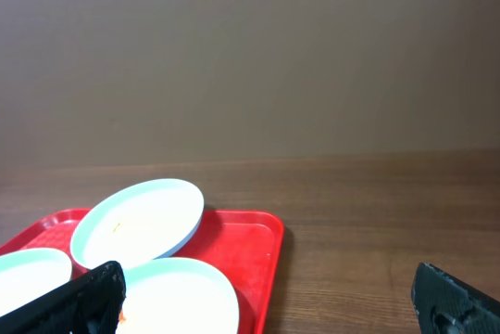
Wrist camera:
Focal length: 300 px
What's the lateral misalignment of the smeared plate @ column 140, row 224 relative to the jaws? Measure in cm. No need to be exact.
=> left: 20
Identify whether the tray @ column 235, row 242 is left or right of the gripper in the image.
=> left
In gripper-forward terms, how far away is the tray @ column 235, row 242 from the tips? Measure in cm. No need to be exact.
=> 25
